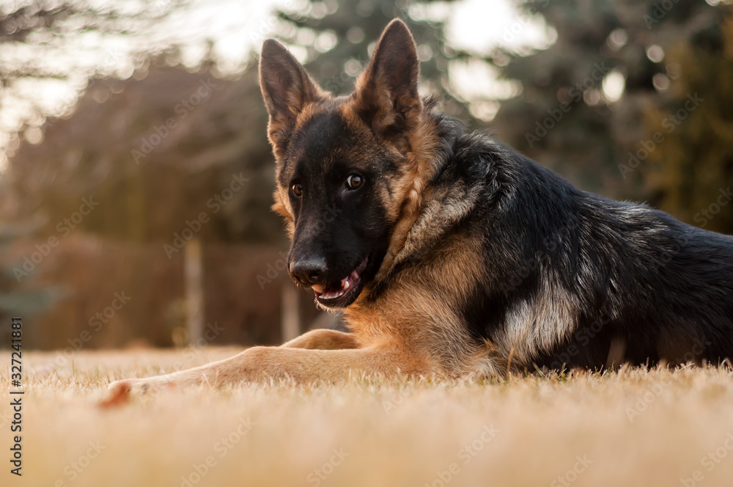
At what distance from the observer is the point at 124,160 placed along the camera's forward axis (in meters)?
19.5

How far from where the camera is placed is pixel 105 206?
19.3 metres

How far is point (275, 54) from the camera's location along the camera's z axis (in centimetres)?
450

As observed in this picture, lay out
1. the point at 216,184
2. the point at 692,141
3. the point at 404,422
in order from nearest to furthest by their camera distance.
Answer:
the point at 404,422, the point at 692,141, the point at 216,184

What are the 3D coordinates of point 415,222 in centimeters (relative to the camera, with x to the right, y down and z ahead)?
(31, -13, 386)

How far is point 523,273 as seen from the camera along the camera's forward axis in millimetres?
3547

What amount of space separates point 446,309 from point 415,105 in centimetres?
142

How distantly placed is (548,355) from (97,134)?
44.9 feet

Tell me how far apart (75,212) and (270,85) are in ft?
53.7

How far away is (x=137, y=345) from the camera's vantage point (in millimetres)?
14070

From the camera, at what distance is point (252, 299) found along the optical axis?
17.8m

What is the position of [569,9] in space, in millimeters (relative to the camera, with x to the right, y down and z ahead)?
(5776, -6650, 17016)

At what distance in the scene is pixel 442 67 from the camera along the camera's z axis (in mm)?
18469

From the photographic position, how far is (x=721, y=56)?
11633 millimetres

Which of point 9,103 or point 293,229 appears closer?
point 293,229

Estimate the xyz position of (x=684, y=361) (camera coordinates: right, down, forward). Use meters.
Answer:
(1.81, 0.67, 3.41)

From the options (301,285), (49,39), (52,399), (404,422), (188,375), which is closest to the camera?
(404,422)

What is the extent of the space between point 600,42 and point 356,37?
7344 mm

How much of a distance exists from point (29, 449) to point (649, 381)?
2.49 meters

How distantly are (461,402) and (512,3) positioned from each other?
18.3 meters

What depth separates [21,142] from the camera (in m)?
11.7

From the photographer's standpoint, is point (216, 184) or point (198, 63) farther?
point (216, 184)

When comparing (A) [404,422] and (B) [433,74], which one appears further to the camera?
(B) [433,74]
